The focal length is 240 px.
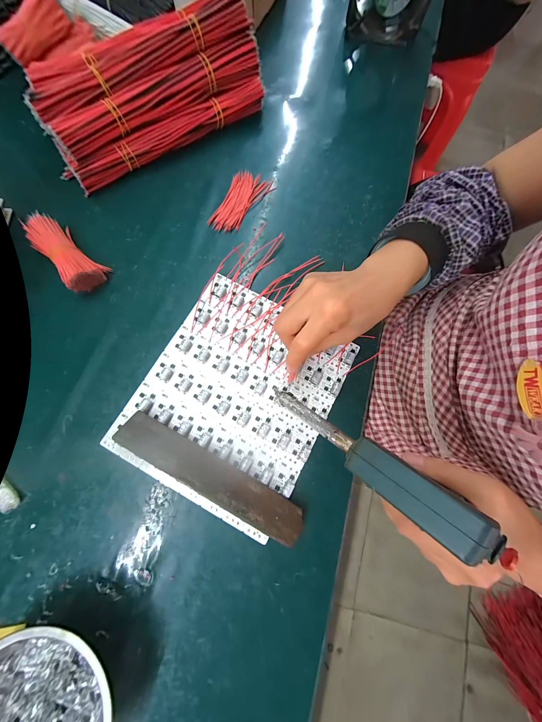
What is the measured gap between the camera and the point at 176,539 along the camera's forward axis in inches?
9.54

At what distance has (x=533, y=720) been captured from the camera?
747 mm

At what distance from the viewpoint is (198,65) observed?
314mm

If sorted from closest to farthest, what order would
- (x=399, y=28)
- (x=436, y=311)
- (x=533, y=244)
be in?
1. (x=533, y=244)
2. (x=436, y=311)
3. (x=399, y=28)

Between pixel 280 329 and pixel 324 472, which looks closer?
pixel 280 329

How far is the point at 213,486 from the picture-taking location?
23.3 centimetres

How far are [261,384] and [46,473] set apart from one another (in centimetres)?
24.2

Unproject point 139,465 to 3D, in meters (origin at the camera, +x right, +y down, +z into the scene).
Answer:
(-0.139, 0.111, 0.255)

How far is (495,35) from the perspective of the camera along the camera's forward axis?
2.378 feet

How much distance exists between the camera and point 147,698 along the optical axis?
8.45 inches

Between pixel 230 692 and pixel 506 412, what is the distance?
1.127 feet

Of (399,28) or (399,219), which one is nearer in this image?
(399,219)

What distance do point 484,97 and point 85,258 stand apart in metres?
2.42

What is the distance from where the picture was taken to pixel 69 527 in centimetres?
24.1

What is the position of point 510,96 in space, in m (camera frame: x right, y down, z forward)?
(1.430, -1.581, 1.442)

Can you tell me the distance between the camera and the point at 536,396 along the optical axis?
16.5cm

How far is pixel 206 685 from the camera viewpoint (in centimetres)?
21.7

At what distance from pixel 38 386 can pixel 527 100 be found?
2601 mm

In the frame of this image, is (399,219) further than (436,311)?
No

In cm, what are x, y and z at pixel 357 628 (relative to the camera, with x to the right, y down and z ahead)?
(29.6, 91.8, 82.5)

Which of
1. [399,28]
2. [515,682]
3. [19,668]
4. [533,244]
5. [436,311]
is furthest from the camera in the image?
[515,682]

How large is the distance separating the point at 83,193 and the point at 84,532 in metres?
0.42

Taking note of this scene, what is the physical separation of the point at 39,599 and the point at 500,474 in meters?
0.45
